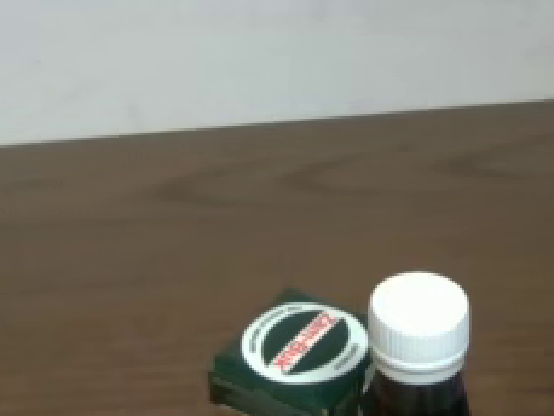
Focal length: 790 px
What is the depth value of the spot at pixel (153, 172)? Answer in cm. 56.9 centimetres
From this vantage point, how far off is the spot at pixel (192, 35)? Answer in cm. 57.8 centimetres
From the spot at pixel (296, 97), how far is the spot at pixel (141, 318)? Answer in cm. 24.8 centimetres
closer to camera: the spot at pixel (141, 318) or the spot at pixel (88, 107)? the spot at pixel (141, 318)
